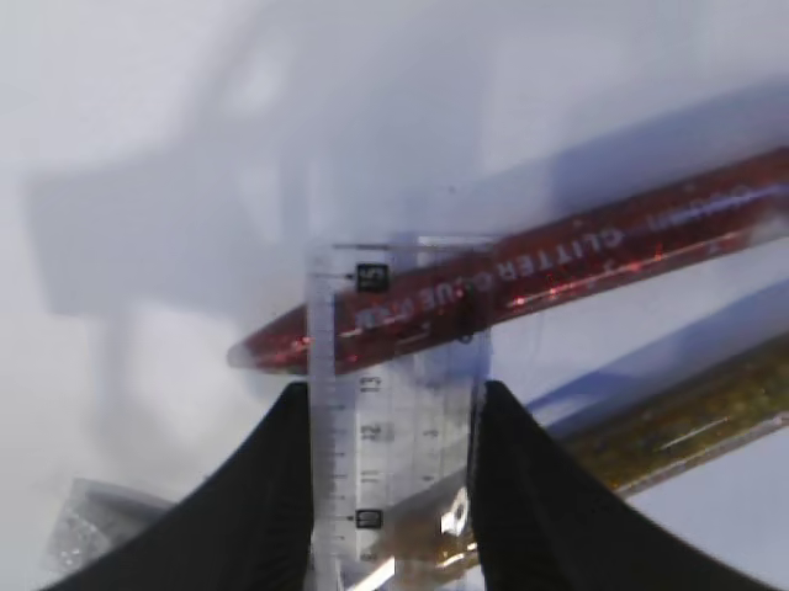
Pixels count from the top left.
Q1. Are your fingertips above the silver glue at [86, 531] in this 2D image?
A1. yes

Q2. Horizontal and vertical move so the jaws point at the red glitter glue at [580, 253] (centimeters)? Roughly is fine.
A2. 3 to the right, 4 up

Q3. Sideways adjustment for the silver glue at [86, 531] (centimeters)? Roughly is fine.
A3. 6 to the left

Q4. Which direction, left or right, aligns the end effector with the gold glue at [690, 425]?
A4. right

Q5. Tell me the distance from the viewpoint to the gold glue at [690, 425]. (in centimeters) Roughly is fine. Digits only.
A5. 11

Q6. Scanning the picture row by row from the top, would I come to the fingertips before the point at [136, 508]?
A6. yes

